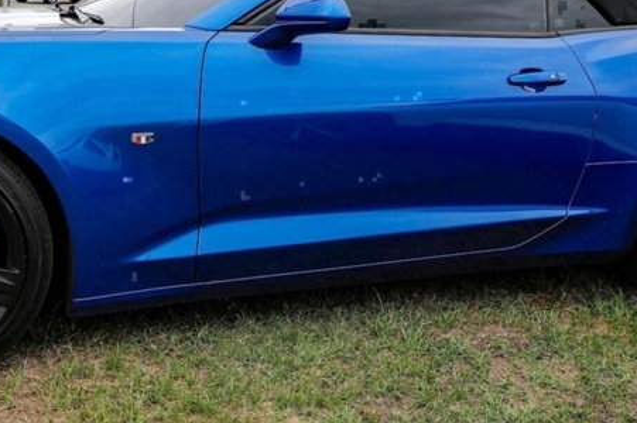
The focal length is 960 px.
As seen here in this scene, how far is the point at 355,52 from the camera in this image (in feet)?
10.2

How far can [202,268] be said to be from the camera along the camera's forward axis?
2.97 metres

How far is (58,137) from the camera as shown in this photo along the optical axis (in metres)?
2.71

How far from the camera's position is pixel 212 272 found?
9.81 feet

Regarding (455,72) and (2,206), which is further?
(455,72)

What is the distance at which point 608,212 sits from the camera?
3.64 meters

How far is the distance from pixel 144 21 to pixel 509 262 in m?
1.57

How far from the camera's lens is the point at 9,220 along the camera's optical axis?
8.87 feet

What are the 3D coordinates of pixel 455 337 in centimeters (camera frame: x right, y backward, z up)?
(47, -335, -44)

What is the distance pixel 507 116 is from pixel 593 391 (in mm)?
956

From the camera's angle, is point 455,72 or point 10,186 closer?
point 10,186

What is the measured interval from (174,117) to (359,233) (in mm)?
748

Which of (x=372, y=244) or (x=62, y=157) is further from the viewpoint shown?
(x=372, y=244)

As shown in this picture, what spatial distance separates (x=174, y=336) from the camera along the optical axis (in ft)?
10.3

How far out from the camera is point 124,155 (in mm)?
2778

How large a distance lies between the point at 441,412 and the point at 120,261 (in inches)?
41.0

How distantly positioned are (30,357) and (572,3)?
2354mm

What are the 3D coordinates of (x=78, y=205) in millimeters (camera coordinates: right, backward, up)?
(-701, -2763, 18)

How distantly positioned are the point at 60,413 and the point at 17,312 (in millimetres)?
363

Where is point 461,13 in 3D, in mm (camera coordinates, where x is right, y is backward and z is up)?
(500, -3433, 700)

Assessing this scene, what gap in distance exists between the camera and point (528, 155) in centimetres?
340
